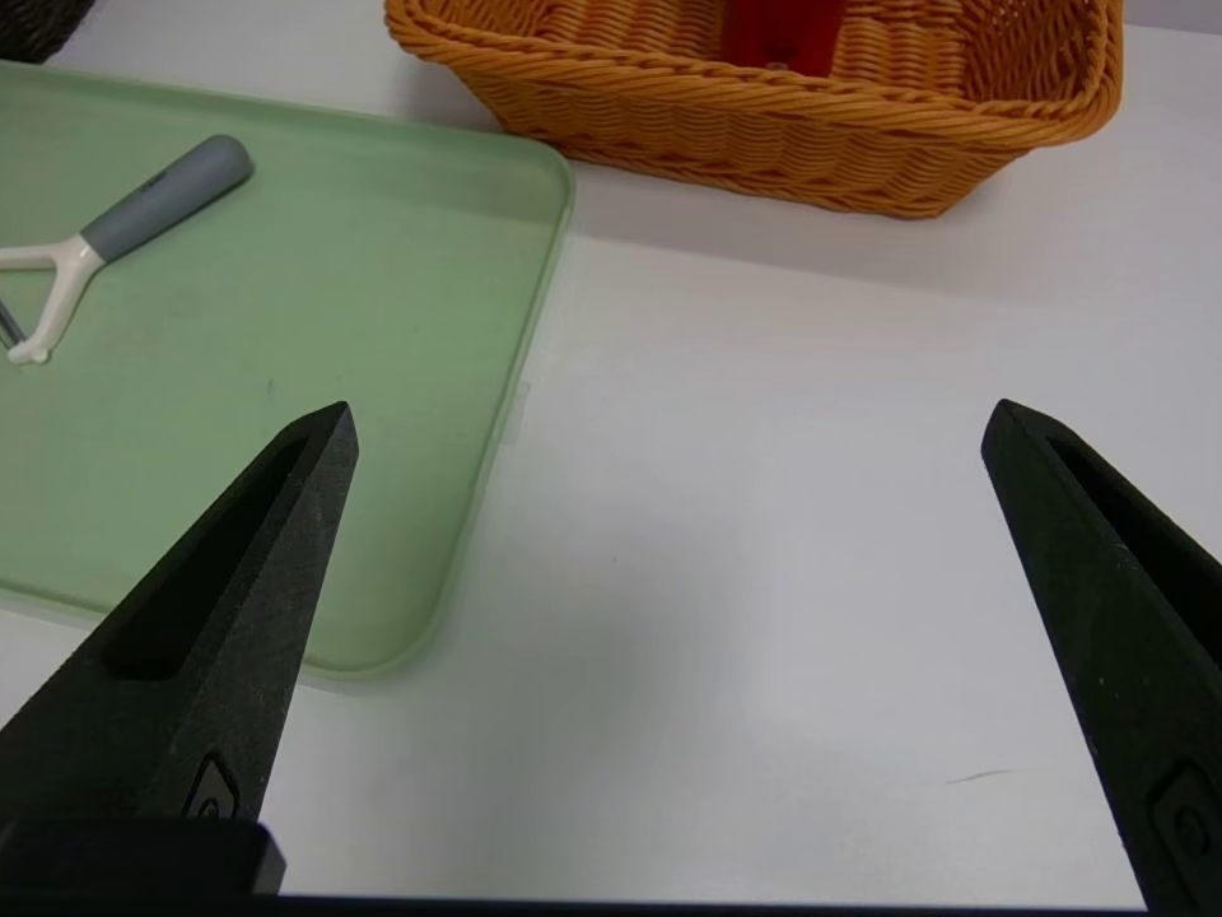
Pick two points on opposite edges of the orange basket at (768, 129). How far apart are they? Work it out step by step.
True size ≈ 26.0 cm
Edge pixels: (489, 109), (1118, 109)
Apparent size = 1118 − 489 = 629 px
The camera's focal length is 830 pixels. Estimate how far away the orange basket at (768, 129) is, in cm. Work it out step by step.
Distance = focal length × true size / apparent size = 830 × 26.0 / 629 = 34.3 cm
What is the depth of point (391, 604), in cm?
31.5
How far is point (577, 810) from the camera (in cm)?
28.3
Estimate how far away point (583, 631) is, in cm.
31.1
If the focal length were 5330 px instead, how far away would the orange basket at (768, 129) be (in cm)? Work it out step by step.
Distance = focal length × true size / apparent size = 5330 × 26.0 / 629 = 220.3 cm
